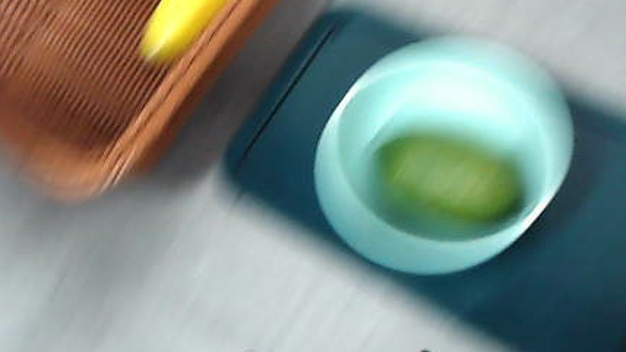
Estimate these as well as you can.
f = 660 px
1. As seen in the photo, which lies farther from the camera: the basket or the dark tray?
the basket
2. I need the width of the teal bowl. Measure in millimeters. Roughly is fine. Write numbers in words.
one hundred nineteen millimetres
